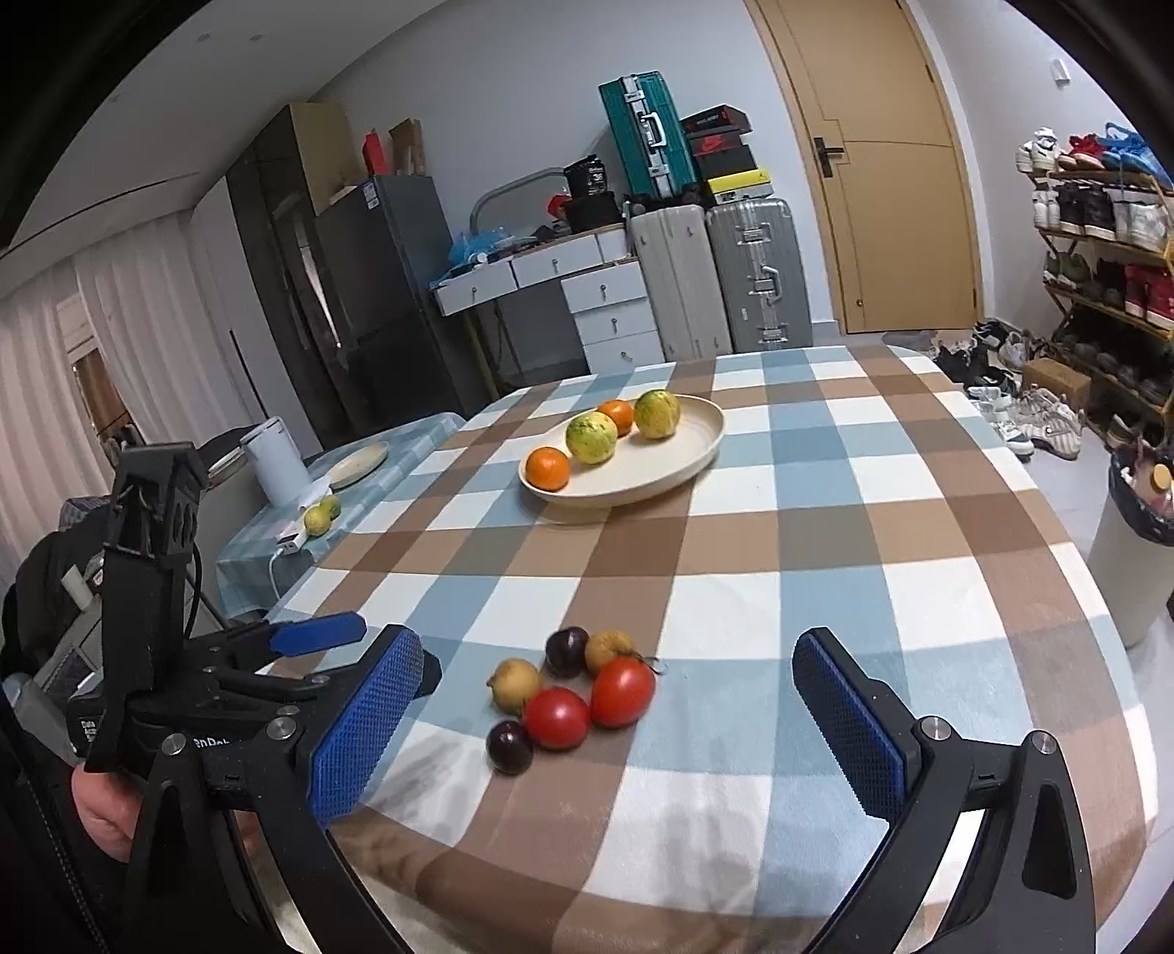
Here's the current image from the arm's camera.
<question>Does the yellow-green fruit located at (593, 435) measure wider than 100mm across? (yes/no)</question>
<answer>no</answer>
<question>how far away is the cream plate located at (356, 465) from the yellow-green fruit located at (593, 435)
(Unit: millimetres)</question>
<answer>820</answer>
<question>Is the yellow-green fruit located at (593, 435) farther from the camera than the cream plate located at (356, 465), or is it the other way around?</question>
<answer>cream plate</answer>
